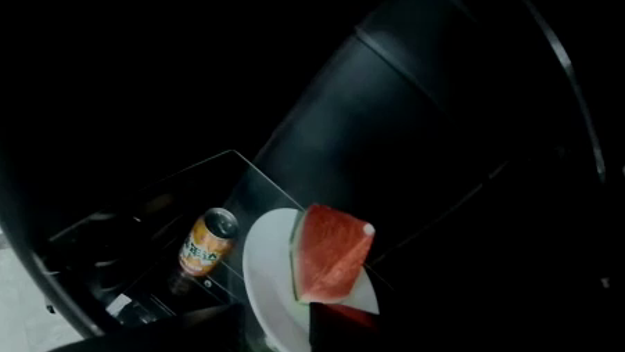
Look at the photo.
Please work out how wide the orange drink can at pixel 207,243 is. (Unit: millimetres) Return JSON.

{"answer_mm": 59}

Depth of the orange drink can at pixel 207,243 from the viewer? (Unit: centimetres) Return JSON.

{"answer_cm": 28}

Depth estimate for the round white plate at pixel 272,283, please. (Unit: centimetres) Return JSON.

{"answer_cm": 14}

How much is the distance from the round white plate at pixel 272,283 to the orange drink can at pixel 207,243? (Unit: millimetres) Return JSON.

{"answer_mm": 164}

